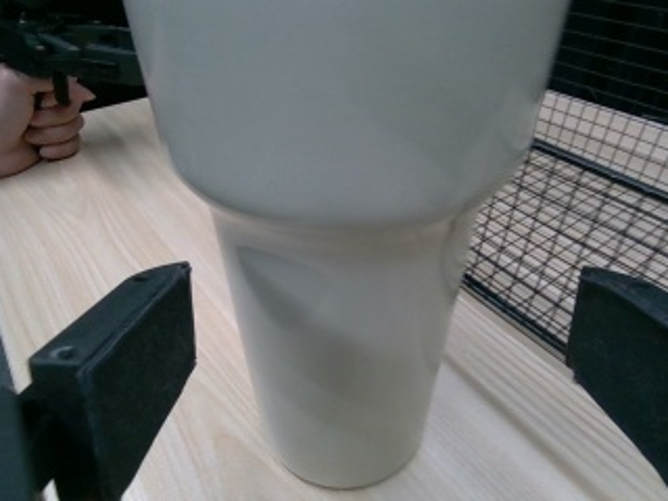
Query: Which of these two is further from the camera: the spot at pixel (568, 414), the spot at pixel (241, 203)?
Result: the spot at pixel (568, 414)
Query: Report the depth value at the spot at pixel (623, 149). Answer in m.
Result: 0.432m
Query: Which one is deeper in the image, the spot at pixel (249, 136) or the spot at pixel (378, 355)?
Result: the spot at pixel (378, 355)
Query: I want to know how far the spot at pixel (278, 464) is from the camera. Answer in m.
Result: 0.198m
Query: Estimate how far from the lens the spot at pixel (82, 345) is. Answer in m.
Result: 0.062m
